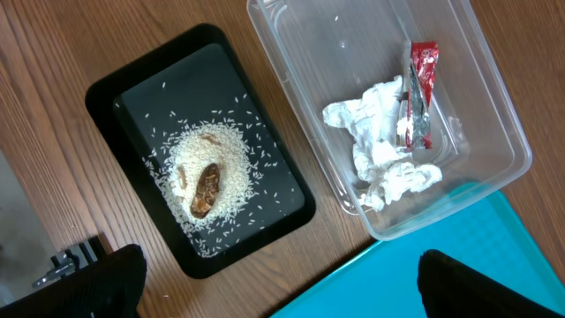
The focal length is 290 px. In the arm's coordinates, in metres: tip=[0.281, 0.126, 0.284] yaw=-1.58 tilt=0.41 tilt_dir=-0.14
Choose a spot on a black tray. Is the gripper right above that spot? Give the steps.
Black tray: pixel (192, 64)
Spot straight below the gripper: (270, 174)
Gap right in the picture ≈ -0.100 m
Gap up in the picture ≈ 0.142 m
Picture right, in the arm's axes = (cos(yaw), sin(yaw)) = (cos(-1.58), sin(-1.58)) = (-0.009, -1.000)
Picture up, in the arm's axes = (-sin(yaw), cos(yaw)) = (1.000, -0.009)
Move = gap right × picture right + gap up × picture up = -0.100 × (-0.009, -1.000) + 0.142 × (1.000, -0.009) = (0.143, 0.099) m
Goal = tip + move = (0.281, 0.126) + (0.143, 0.099) = (0.424, 0.225) m
Distance to move = √(0.143² + 0.099²) = 0.174 m
Lined up (within 0.02 m)? 0.174 ≥ 0.02, so no
